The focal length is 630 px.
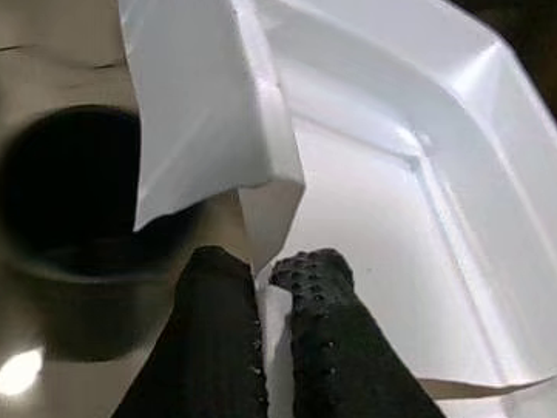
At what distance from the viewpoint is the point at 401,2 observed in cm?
20.0

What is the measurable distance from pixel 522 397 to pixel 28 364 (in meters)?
0.807

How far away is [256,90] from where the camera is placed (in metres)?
0.091

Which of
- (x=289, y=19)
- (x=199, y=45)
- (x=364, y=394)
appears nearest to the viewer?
(x=364, y=394)

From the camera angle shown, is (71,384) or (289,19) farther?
(71,384)

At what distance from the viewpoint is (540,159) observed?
0.670 ft

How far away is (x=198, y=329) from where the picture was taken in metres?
0.070

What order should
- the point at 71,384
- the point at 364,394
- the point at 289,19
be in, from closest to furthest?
the point at 364,394
the point at 289,19
the point at 71,384

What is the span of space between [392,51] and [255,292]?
144 mm

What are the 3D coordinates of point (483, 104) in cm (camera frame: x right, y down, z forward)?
(6.9, -3.5, 22.0)

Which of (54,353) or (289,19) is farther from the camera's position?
(54,353)

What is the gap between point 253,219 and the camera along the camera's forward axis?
8.7 cm

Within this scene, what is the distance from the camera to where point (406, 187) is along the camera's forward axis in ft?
0.670

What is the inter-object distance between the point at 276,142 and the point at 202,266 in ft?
0.065

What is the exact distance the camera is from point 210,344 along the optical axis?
68 mm

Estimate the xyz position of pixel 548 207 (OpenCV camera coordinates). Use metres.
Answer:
(0.081, 0.000, 0.198)

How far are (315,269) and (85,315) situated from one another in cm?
69.9

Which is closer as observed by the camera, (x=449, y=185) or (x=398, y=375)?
(x=398, y=375)

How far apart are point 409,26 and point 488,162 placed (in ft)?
0.168

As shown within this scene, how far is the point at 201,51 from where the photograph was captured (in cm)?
11.0

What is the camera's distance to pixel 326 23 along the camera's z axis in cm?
19.1

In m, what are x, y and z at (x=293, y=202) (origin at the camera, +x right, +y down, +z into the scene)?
(0.002, -0.001, 0.086)

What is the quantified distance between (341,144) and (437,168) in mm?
45
